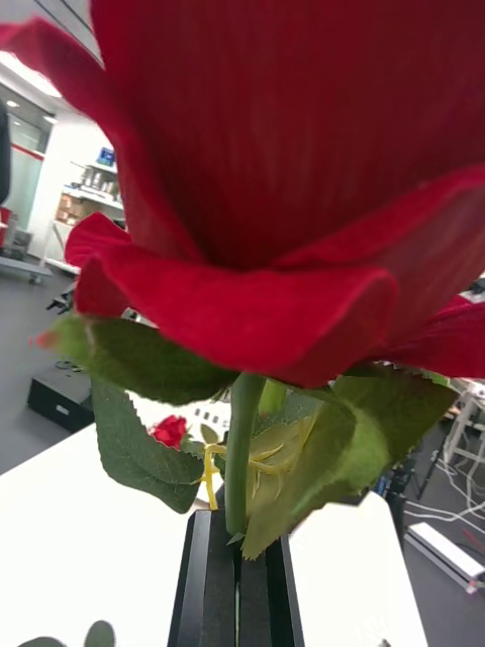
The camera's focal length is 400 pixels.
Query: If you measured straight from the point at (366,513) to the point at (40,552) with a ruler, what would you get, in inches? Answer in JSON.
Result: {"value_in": 27.6}
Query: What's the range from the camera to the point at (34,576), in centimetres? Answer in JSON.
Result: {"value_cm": 49.9}
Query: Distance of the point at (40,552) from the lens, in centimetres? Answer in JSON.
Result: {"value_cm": 53.6}
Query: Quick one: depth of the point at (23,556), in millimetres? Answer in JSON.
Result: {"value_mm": 522}
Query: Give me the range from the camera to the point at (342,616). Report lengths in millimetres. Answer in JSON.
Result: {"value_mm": 601}
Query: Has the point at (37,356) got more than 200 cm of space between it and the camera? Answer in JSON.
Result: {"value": true}
